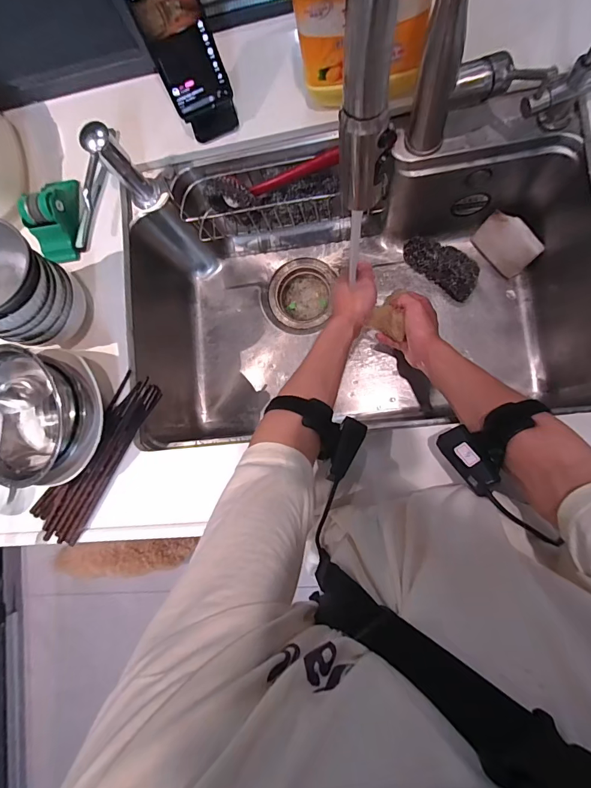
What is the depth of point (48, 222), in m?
0.541
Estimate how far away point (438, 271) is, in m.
0.666
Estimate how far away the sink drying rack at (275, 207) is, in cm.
62.5
